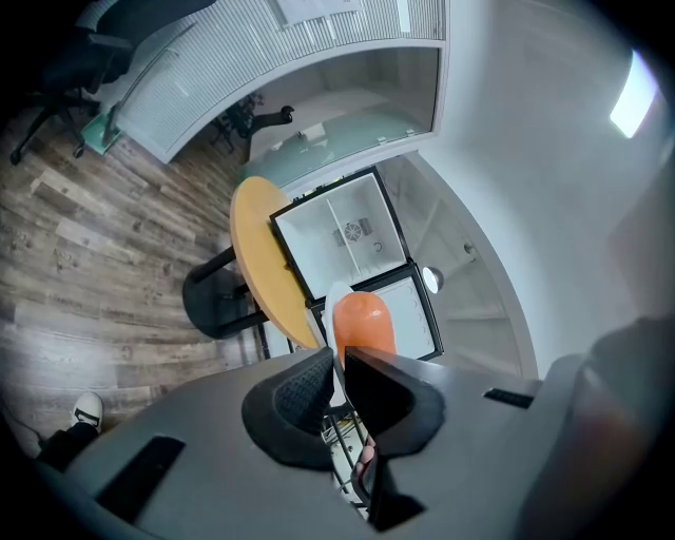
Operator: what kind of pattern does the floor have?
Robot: wood grain planks
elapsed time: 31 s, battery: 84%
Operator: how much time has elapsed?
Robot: 31 s
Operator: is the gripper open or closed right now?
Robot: it looks nearly closed, with the finger tips close together.
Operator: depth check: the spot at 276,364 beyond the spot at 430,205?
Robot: no
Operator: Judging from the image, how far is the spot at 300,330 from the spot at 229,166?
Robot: around 233.2 centimetres
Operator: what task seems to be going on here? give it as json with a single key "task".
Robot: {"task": "moving an item near an open container on a table"}
